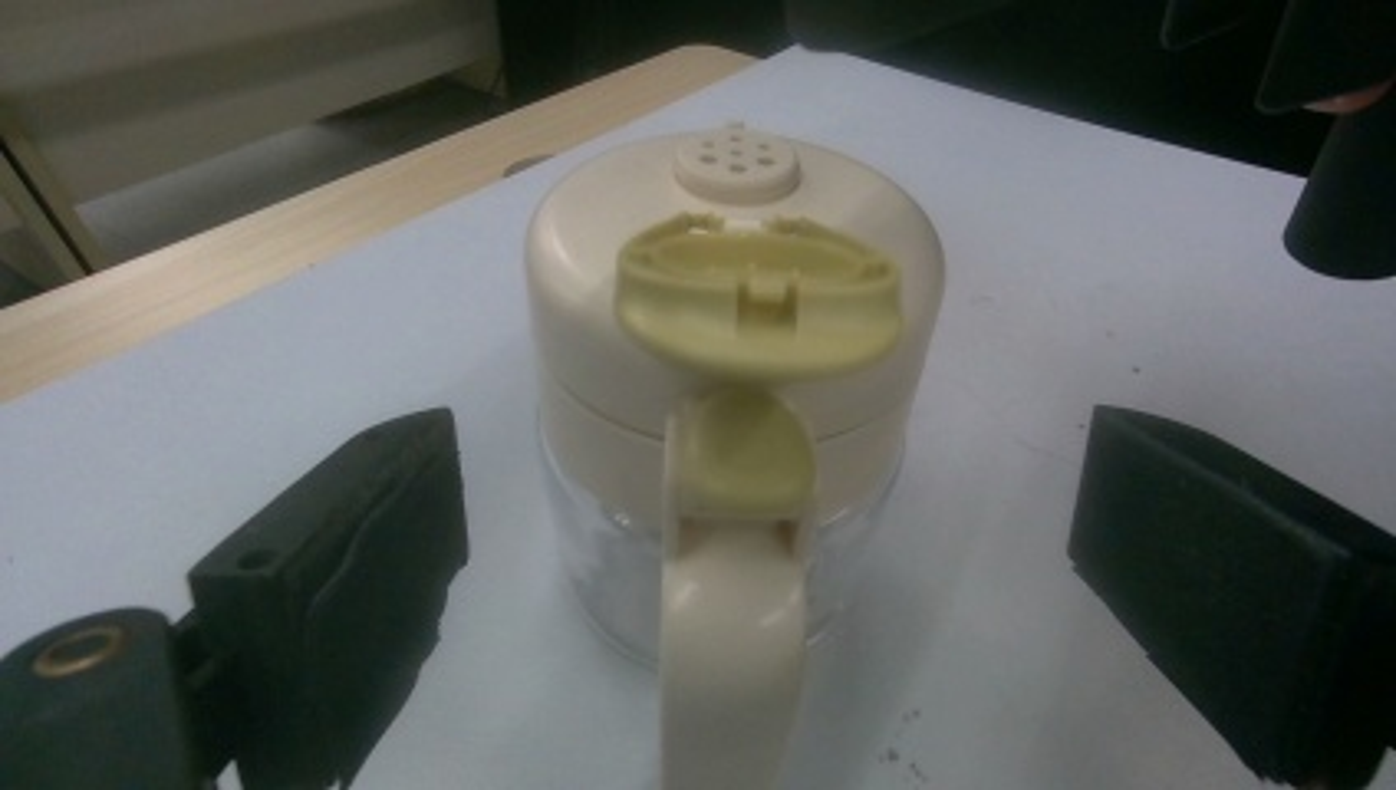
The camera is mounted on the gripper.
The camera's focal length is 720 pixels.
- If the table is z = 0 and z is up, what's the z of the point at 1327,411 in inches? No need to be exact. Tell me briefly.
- Its height is 0 inches.
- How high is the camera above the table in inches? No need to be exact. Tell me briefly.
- It's 7 inches up.
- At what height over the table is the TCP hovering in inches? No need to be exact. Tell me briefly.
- I'd estimate 4 inches.
